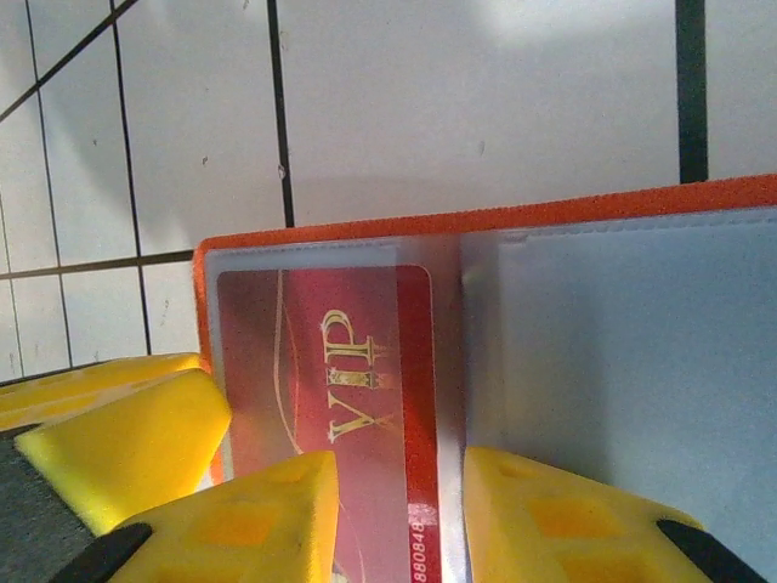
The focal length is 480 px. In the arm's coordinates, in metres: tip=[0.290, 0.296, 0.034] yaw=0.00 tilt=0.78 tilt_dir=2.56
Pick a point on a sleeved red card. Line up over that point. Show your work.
Sleeved red card: pixel (328, 349)
Where the gripper would land: (412, 466)
Error right in the picture ≈ -0.018 m
Error up in the picture ≈ 0.023 m
Picture right, in the arm's axes = (cos(yaw), sin(yaw)) = (cos(0.00), sin(0.00)) = (1.000, 0.000)
Picture up, in the arm's axes = (-sin(yaw), cos(yaw)) = (0.000, 1.000)
Move = error right × picture right + error up × picture up = -0.018 × (1.000, 0.000) + 0.023 × (0.000, 1.000) = (-0.018, 0.023) m
Goal = tip + move = (0.290, 0.296) + (-0.018, 0.023) = (0.272, 0.319) m
Distance to move = √((-0.018)² + 0.023²) = 0.029 m
Lined up to begin with (within 0.02 m)? 0.029 ≥ 0.02, so no
